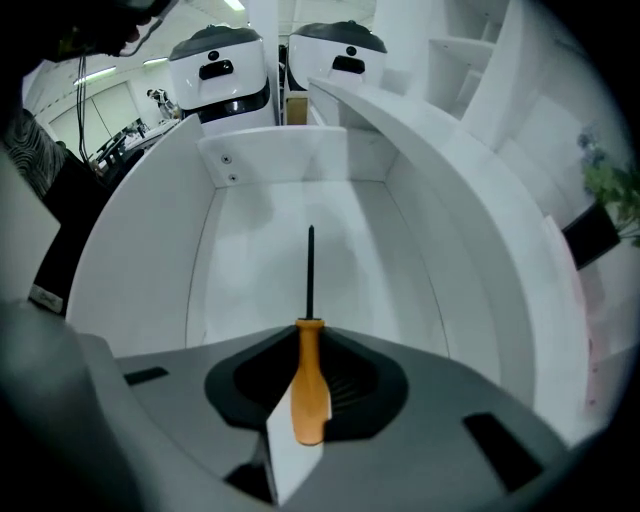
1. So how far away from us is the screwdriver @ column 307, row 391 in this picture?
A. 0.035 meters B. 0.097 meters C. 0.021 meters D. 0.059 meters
B.
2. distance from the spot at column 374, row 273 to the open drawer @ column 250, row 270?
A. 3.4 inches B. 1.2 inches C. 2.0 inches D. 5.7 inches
D.
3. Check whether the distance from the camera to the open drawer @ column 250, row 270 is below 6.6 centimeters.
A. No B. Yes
A.
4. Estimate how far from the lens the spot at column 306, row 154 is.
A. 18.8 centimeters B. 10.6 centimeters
A.
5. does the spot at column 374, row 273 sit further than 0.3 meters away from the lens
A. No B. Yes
A.
